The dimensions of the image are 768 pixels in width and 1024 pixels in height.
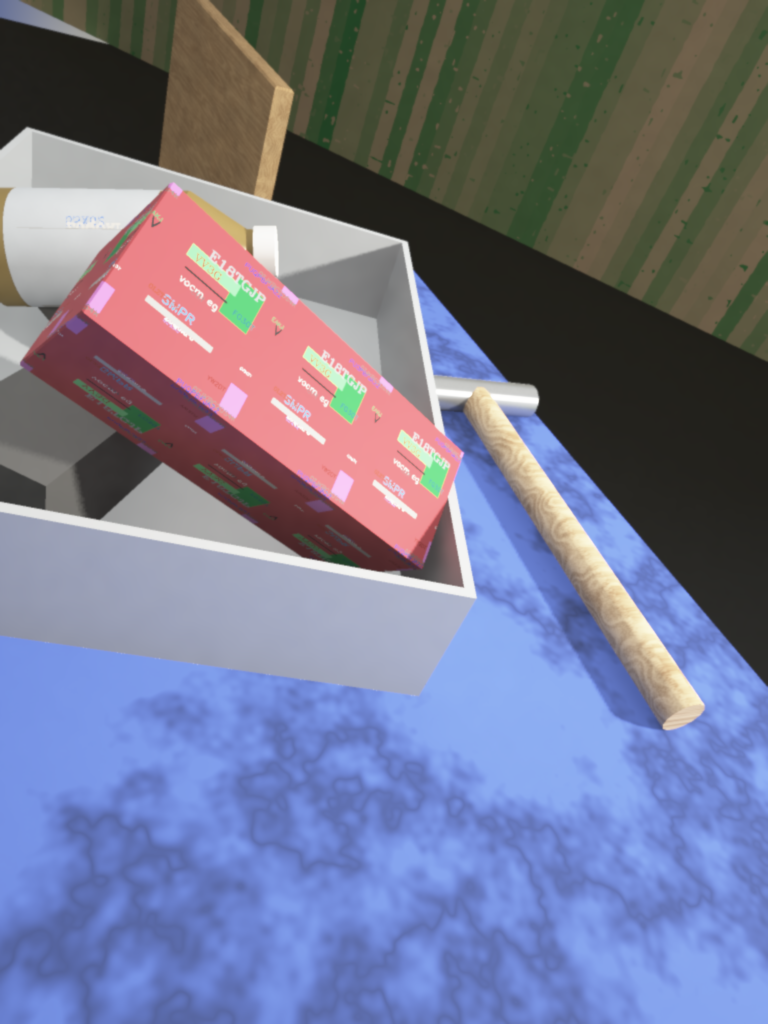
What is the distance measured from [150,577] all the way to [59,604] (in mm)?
43

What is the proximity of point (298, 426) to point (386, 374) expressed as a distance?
0.271 m

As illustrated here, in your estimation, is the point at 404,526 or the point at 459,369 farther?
the point at 459,369

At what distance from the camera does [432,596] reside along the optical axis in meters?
0.317

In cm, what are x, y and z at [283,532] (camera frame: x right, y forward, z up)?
(-5.1, 37.1, -1.0)

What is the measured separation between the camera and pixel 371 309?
65.2 cm

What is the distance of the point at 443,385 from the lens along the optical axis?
0.559 m

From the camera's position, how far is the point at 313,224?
60.0 centimetres

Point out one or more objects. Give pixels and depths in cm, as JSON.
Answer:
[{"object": "hammer", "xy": [572, 544], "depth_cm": 46.3}]

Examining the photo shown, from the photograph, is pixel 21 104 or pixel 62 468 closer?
pixel 62 468

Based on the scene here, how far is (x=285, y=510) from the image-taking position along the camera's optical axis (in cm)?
34.5

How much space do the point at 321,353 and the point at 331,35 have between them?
159.31 inches

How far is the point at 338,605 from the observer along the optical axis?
0.318m

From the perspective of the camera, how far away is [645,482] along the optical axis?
2.339 m

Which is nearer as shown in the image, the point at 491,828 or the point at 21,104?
the point at 491,828

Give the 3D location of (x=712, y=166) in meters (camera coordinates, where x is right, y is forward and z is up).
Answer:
(1.474, 3.295, 1.550)

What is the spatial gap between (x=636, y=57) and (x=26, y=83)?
2.687 metres

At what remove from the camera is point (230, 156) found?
1640 mm
